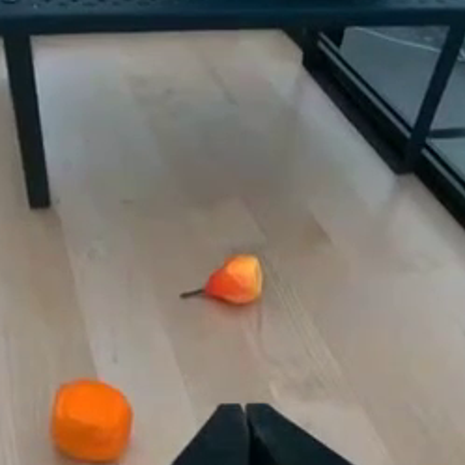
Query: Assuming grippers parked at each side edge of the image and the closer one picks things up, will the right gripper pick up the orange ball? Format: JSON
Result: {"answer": "no"}
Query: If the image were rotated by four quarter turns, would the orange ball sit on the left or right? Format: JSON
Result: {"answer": "left"}
